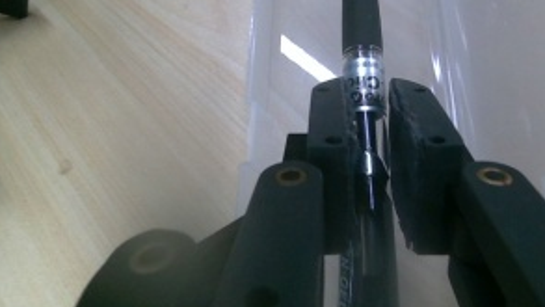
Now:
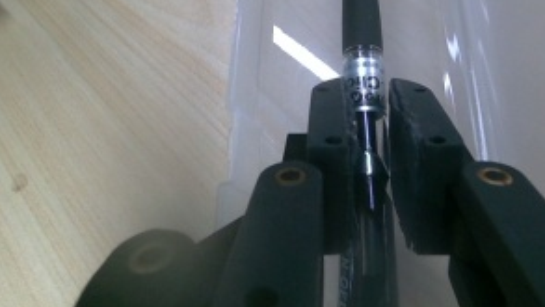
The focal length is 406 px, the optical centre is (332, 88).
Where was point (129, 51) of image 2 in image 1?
[157, 54]
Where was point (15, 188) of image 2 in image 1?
[61, 172]
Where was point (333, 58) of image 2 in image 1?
[333, 61]
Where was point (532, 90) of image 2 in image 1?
[502, 87]
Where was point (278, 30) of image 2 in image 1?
[284, 38]
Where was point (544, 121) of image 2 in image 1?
[510, 114]
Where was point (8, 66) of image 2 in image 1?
[50, 67]
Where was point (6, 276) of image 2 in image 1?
[57, 244]
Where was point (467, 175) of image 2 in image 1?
on the gripper
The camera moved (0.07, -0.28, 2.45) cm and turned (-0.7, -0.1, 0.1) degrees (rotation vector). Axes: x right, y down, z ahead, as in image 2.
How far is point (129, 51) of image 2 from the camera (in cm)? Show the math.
Same point in image 1: (157, 54)
Lens distortion: small
With the camera's turn undone = (157, 54) rotated by (0.7, 0.1, -0.1) degrees = (158, 49)
Parallax in x = 158 − 129 = 29 px
Pixels from centre = 158 − 332 = -174 px
Depth = (focal length × move right − pixels from centre × move ahead) / parallax = (406 × 0.07 − (-174) × 2.45) / 29 = (28.42 − (-426.3)) / 29 = 454.72 / 29 = 15.7 cm
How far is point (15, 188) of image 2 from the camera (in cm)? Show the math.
Same point in image 1: (61, 172)
Lens distortion: small
With the camera's turn undone = (61, 172) rotated by (0.7, 0.1, -0.1) degrees = (63, 167)
Parallax in x = 63 − 15 = 48 px
Pixels from centre = 63 − 332 = -269 px
Depth = (focal length × move right − pixels from centre × move ahead) / parallax = (406 × 0.07 − (-269) × 2.45) / 48 = (28.42 − (-659.05)) / 48 = 687.47 / 48 = 14.3 cm
